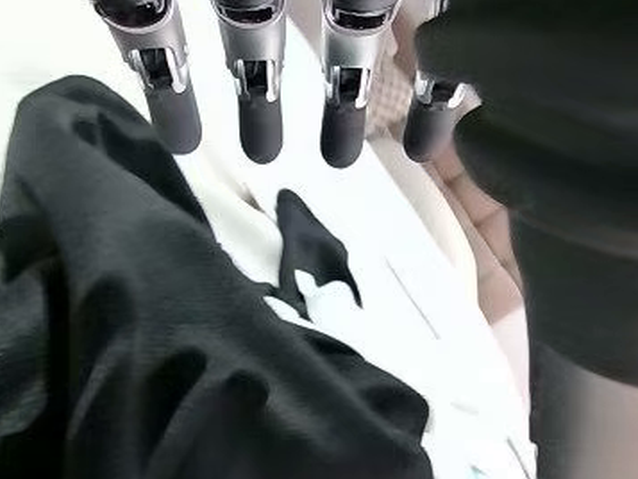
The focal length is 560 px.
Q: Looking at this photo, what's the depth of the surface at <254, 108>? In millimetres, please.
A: 160
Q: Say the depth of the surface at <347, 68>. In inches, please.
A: 6.0
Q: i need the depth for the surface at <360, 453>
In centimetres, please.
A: 18.2
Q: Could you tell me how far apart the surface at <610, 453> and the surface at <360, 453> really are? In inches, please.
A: 4.9
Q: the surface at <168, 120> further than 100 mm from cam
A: Yes.
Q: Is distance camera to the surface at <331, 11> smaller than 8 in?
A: Yes.
